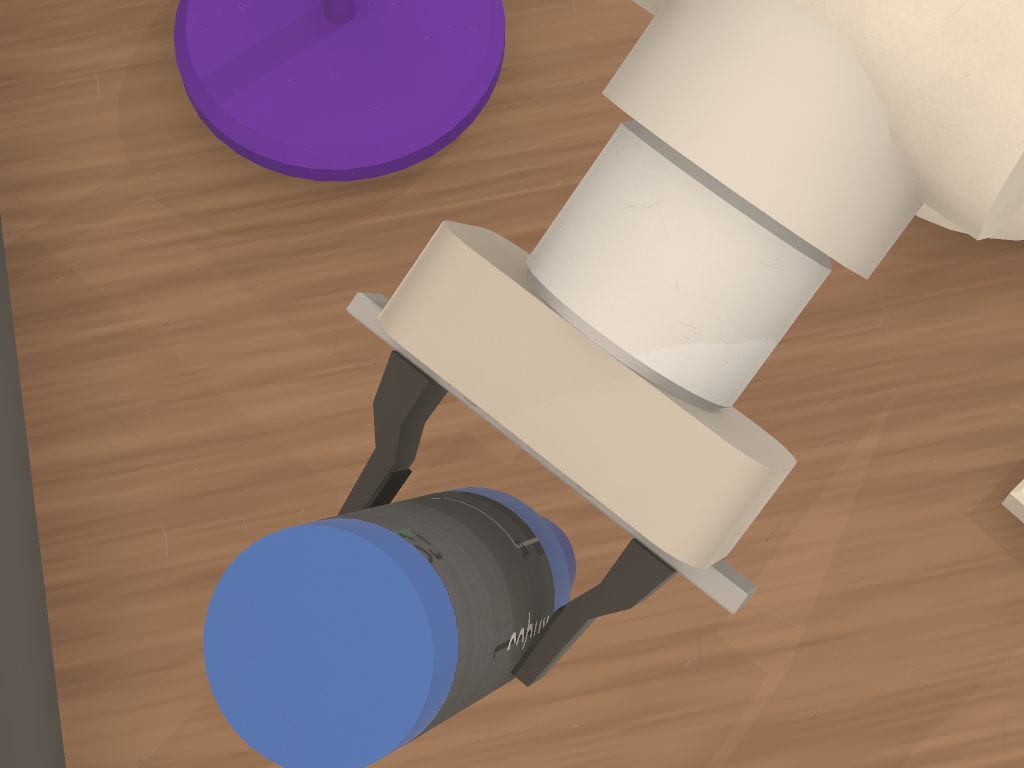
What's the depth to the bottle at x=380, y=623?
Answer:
Around 34.9 centimetres.
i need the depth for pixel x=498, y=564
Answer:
Depth: 39.5 centimetres.
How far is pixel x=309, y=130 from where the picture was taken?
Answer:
Close to 58.3 centimetres.
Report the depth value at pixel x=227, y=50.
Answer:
Somewhere near 59.6 centimetres.
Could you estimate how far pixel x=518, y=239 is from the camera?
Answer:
Its depth is about 58.7 centimetres.
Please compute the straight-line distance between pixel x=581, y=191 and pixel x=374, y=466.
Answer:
It comes to 8.5 centimetres.
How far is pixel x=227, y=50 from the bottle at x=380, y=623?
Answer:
My estimate is 30.6 centimetres.
